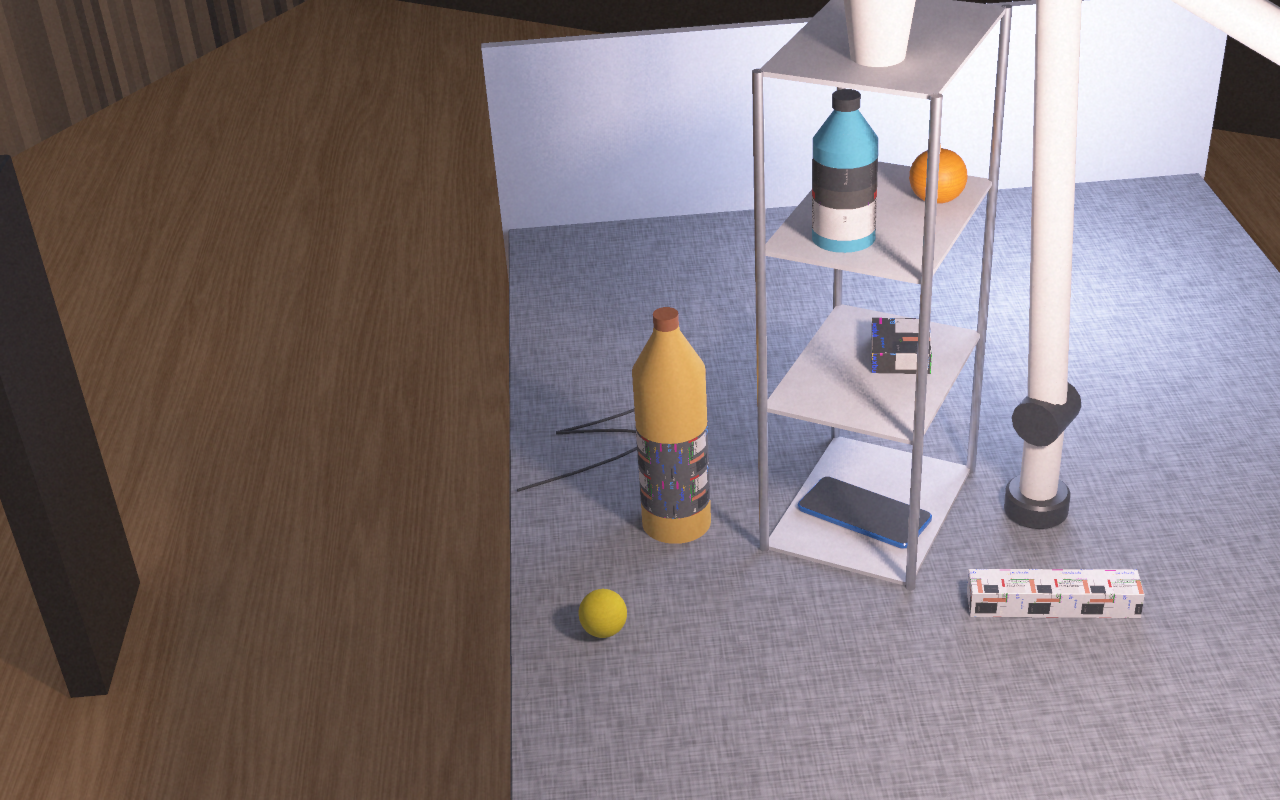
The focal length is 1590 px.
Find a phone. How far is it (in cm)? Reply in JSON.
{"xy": [861, 511], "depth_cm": 200.9}
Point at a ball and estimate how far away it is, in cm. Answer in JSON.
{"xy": [602, 613], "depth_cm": 182.8}
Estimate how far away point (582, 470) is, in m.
2.131
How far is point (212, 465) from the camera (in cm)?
356.6
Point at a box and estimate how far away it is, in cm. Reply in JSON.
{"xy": [1055, 593], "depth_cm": 182.9}
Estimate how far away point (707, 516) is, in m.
2.005
